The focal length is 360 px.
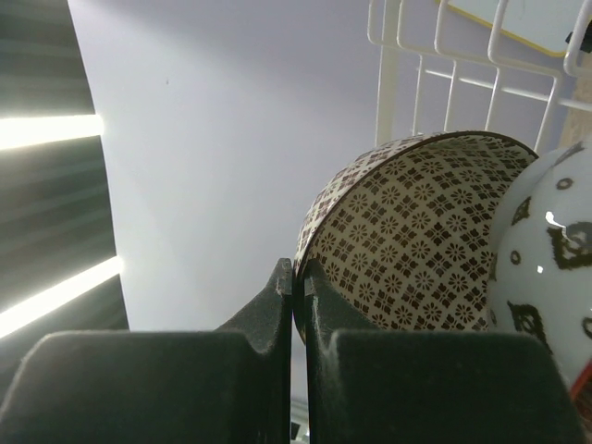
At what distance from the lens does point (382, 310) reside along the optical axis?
184 millimetres

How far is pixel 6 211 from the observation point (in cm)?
140.9

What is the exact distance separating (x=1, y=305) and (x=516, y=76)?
191.4 cm

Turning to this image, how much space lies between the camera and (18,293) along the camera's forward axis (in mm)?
1541

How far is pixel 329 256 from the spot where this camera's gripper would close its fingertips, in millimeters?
27

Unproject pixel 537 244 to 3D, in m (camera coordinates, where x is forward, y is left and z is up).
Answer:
(0.085, -0.056, -0.004)

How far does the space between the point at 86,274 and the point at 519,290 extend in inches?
82.22

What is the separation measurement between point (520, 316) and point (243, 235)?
744 millimetres

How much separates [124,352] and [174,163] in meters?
0.836

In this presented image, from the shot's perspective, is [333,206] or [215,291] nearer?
[333,206]

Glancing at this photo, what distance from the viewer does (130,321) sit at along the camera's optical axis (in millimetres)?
1090

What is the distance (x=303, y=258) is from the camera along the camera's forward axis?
0.431ft

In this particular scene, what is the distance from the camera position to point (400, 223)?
0.593 feet

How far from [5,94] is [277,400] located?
69.46 inches

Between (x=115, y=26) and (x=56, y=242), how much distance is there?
1.255 m

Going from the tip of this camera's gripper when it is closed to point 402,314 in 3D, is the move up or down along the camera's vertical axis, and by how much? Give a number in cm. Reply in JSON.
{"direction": "down", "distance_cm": 2.9}

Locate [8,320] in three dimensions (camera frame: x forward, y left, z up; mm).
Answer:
(1536, 1257, -401)

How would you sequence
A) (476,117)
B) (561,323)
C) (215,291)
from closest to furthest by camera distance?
(561,323) < (476,117) < (215,291)

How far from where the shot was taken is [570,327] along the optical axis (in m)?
0.073

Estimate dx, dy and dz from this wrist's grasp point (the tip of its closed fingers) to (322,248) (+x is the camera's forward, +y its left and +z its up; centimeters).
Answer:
(2.0, -1.1, 0.6)

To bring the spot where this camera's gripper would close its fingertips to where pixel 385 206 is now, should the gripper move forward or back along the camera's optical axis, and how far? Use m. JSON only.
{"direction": "forward", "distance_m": 0.026}

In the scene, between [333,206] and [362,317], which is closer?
[362,317]

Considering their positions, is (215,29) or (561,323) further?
(215,29)

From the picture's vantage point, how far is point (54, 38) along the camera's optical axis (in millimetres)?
1443

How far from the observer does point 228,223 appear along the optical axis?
811mm

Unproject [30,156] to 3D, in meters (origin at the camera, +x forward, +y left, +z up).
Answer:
(1.442, 1.091, 0.282)

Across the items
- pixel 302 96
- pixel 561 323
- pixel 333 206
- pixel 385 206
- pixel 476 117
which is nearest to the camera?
pixel 561 323
